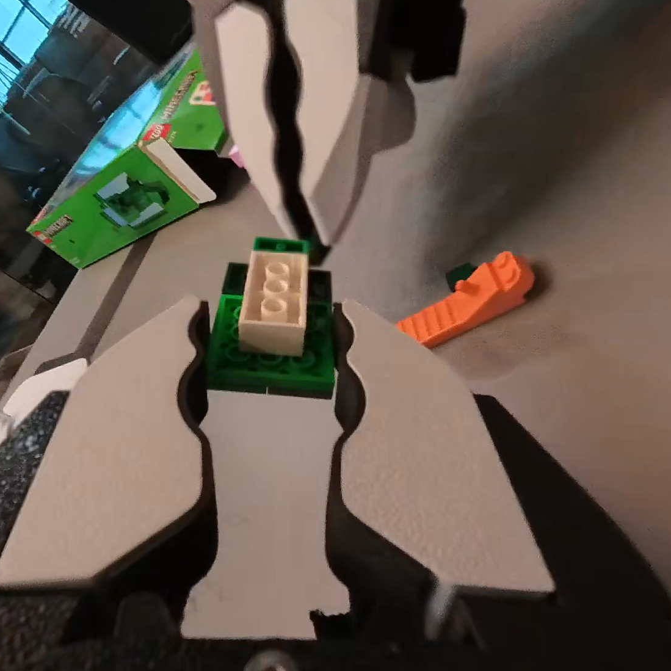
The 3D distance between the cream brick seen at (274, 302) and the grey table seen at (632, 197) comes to 12.8 centimetres.
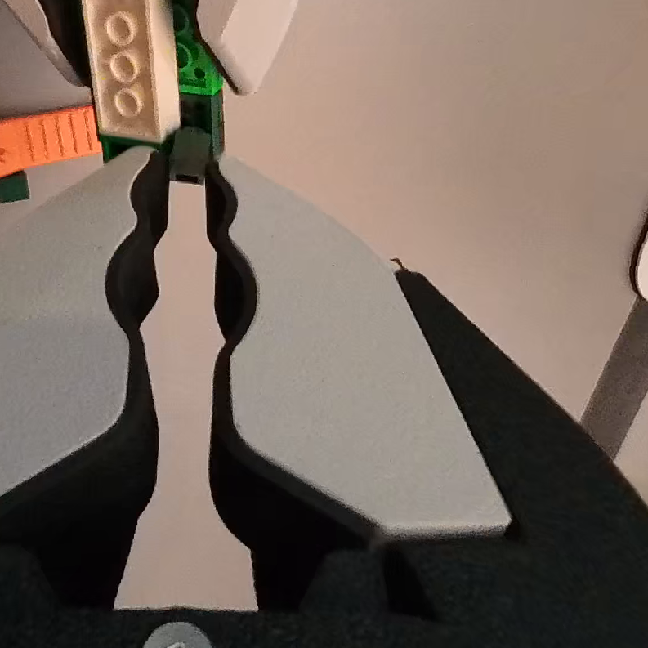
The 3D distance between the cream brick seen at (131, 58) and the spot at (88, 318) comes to 6.7 centimetres.
